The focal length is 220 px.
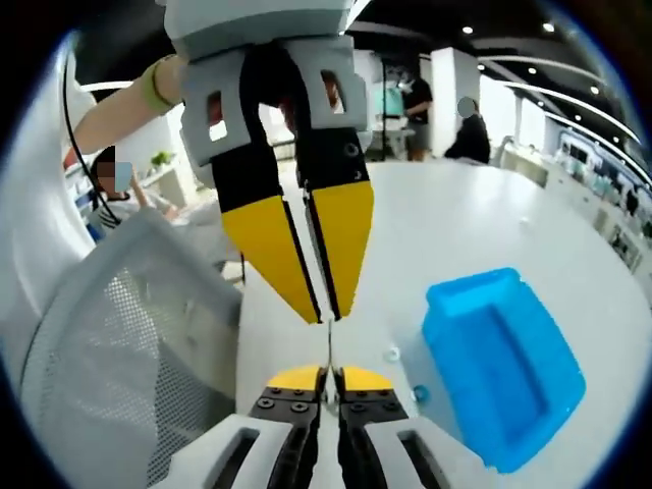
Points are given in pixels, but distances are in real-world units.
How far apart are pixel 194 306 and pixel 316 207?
193mm

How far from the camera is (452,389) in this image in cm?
13.4

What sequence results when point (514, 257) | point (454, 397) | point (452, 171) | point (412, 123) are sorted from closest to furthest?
1. point (454, 397)
2. point (514, 257)
3. point (452, 171)
4. point (412, 123)

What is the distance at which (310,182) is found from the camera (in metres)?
0.066

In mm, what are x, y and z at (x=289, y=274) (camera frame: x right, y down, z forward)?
(-13, 5, 72)

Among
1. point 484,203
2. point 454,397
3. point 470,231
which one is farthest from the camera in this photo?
point 484,203

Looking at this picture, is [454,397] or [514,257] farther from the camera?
[514,257]

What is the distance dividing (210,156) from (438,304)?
0.178m

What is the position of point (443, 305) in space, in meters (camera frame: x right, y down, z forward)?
(0.092, 0.036, 0.153)

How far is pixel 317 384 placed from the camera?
81 mm

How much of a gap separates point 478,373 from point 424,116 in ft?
7.993

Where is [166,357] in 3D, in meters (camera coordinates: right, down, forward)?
(-0.143, 0.086, 0.137)

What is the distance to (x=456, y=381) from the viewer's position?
0.423ft

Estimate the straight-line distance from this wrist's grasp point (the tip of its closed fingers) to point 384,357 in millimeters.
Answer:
77

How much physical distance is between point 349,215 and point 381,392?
71 mm

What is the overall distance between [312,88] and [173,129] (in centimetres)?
388.5

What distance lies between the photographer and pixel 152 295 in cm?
14.6

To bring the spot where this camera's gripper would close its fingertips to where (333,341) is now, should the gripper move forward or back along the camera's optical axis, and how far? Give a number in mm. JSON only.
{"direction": "forward", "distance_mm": 72}

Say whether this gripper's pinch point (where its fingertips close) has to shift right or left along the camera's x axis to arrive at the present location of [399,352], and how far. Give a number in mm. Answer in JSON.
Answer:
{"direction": "right", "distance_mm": 62}

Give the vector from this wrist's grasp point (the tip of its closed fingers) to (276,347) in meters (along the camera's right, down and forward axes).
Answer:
(-0.055, 0.024, 0.070)

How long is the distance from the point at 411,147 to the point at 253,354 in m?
2.407

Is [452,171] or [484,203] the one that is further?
[452,171]

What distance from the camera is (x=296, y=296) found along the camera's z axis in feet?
0.245

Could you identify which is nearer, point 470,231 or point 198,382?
point 198,382

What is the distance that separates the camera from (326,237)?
7.1cm

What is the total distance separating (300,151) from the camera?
0.065m

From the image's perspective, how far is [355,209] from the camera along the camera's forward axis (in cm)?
6.9
